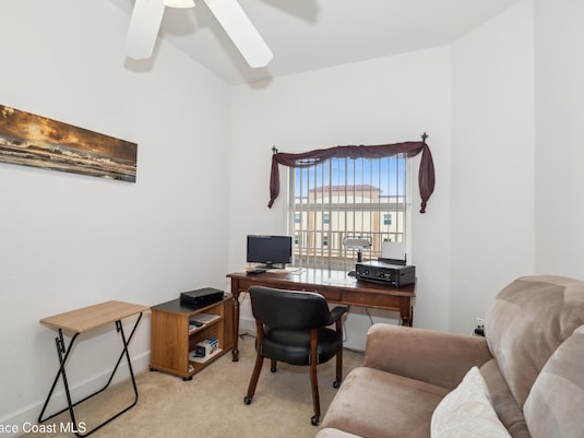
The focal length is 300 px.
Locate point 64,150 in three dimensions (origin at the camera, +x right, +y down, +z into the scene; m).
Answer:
(-1.53, -0.46, 1.95)

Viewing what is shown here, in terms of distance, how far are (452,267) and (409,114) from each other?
4.91ft

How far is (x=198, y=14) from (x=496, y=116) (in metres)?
2.52

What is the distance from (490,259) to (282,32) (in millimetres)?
2578

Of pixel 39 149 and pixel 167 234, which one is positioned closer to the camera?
pixel 39 149

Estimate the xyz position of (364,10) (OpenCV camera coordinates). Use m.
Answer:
(0.56, -1.64, 2.32)

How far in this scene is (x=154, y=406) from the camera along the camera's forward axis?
2.03m

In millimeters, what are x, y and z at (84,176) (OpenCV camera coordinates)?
(-1483, -304, 2082)

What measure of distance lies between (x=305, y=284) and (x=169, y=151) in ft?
5.88

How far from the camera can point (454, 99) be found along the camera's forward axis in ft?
8.88

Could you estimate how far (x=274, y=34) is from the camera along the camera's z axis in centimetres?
263

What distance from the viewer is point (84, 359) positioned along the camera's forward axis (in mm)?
2108

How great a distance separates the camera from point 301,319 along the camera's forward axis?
6.10 ft

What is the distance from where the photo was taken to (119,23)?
7.50ft

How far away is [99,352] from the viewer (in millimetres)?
2209

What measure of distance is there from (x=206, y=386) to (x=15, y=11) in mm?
2761

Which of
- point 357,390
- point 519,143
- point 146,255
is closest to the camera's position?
point 357,390

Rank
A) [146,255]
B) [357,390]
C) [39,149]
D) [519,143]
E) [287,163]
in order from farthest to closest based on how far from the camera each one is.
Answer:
[287,163]
[146,255]
[519,143]
[39,149]
[357,390]

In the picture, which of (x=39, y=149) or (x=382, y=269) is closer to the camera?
(x=39, y=149)

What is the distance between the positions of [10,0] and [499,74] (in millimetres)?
3309

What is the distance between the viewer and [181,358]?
7.82 feet

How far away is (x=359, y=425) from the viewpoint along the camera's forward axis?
3.91 feet

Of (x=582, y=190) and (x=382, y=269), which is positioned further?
(x=382, y=269)
